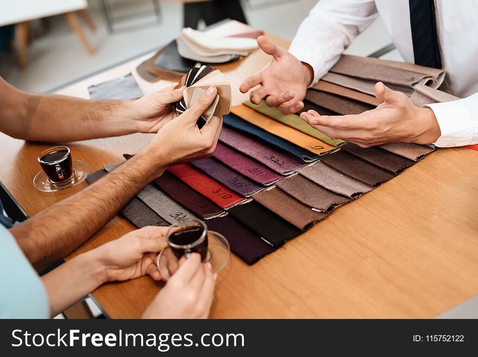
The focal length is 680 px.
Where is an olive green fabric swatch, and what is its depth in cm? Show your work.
Location: (293, 122)
Edges: (246, 100), (343, 144)
Apparent size = √((343 − 246)² + (144 − 100)²) = 107 px
True size ≈ 19.1 cm
Depth = focal length × true size / apparent size = 680 × 19.1 / 107 = 121.4 cm
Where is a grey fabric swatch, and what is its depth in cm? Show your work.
Location: (334, 180)
Edges: (300, 168), (371, 190)
Apparent size = √((371 − 300)² + (190 − 168)²) = 74 px
True size ≈ 11.8 cm
Depth = focal length × true size / apparent size = 680 × 11.8 / 74 = 108.4 cm
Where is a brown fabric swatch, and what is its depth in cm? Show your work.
Location: (379, 157)
Edges: (343, 146), (410, 166)
Apparent size = √((410 − 343)² + (166 − 146)²) = 70 px
True size ≈ 11.6 cm
Depth = focal length × true size / apparent size = 680 × 11.6 / 70 = 112.7 cm
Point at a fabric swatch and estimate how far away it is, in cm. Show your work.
Location: (283, 131)
Edges: (232, 108), (332, 150)
Apparent size = √((332 − 232)² + (150 − 108)²) = 108 px
True size ≈ 19.2 cm
Depth = focal length × true size / apparent size = 680 × 19.2 / 108 = 120.9 cm
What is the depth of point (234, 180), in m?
1.110
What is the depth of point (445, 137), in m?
1.122
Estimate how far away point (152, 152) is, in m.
1.128
